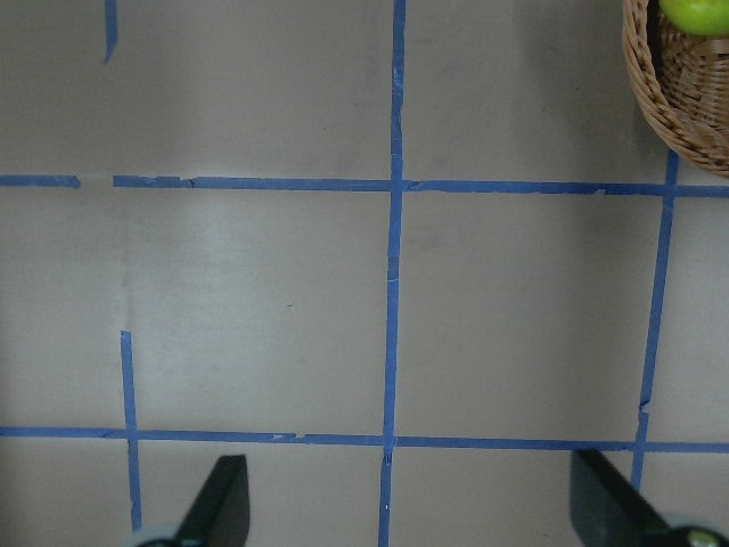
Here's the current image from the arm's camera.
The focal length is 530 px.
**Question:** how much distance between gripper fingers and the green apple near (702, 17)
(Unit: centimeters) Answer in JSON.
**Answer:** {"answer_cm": 39.2}

